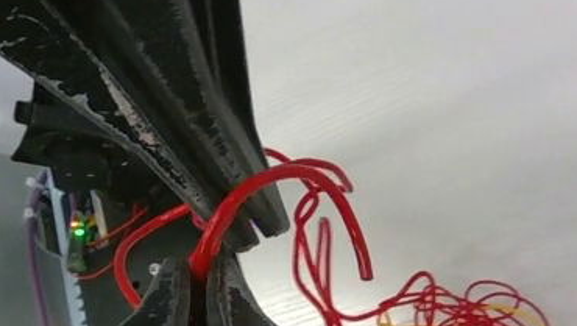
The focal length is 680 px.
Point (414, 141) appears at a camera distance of 18.2 inches.
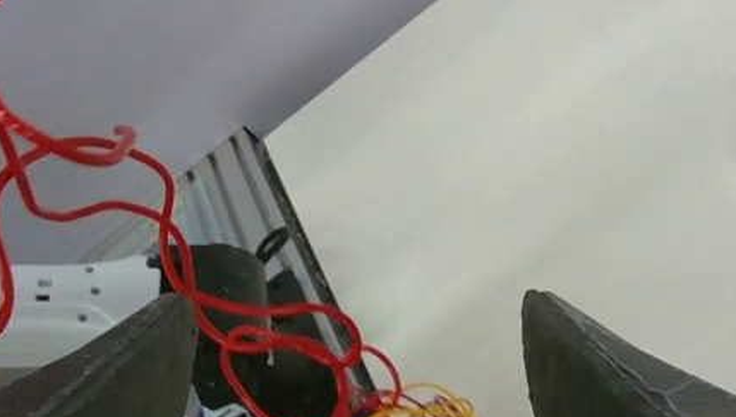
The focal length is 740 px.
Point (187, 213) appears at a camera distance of 29.3 inches.
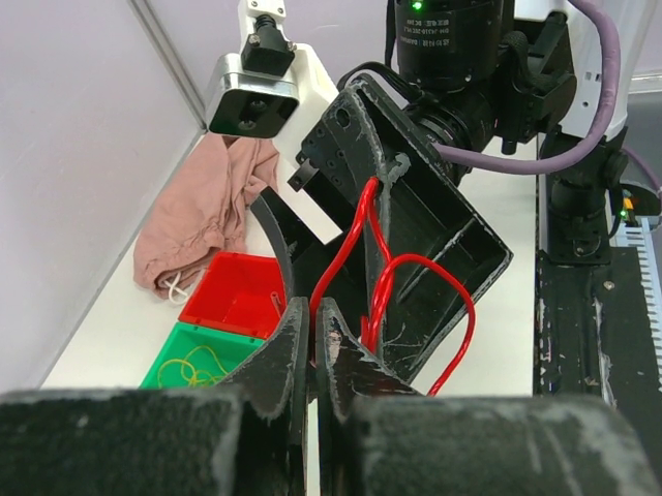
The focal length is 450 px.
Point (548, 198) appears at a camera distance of 24.9 inches.
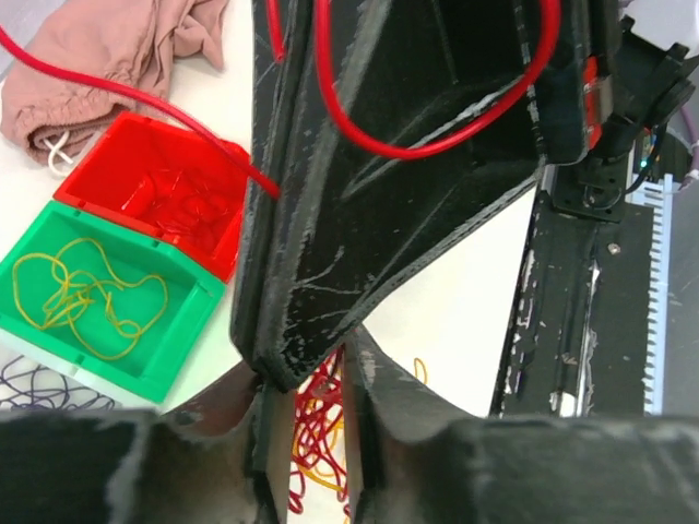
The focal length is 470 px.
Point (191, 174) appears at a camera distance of 20.0 inches.
